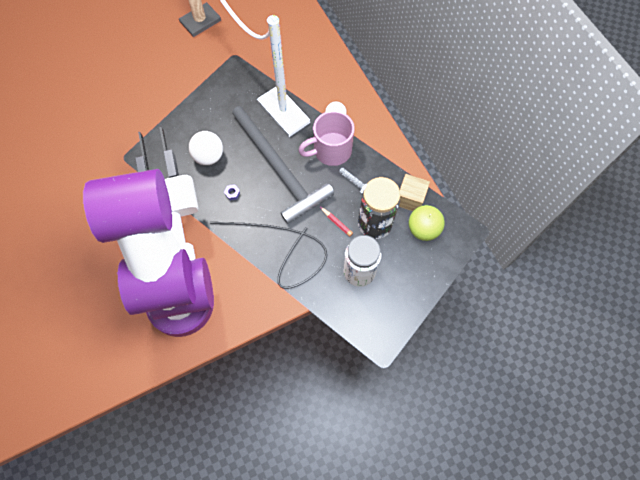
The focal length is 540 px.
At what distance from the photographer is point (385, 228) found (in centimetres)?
100.1

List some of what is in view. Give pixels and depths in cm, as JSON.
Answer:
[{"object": "block", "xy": [412, 192], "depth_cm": 103.1}, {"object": "mug", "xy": [331, 133], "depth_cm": 113.1}]

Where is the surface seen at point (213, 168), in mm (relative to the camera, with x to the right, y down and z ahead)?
(-218, -146, 1106)

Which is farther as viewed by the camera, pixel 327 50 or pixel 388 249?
pixel 327 50

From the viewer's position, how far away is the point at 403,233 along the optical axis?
105.3 cm

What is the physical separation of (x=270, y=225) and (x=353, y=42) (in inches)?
47.66

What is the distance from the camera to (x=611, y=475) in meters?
1.476

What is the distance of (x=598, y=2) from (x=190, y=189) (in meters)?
1.902

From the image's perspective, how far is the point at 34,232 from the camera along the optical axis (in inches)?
41.62

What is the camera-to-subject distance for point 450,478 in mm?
1474

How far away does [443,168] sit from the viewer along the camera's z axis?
5.812 feet

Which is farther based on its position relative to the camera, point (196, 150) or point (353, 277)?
point (196, 150)

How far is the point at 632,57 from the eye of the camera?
78.05 inches

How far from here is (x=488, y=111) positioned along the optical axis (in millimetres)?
1380

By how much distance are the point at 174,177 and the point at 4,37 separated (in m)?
0.637

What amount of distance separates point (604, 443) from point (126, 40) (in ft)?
5.325

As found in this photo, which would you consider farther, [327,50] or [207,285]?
[327,50]

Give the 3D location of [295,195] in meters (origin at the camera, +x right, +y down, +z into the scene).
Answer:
(-0.048, -0.087, 1.062)
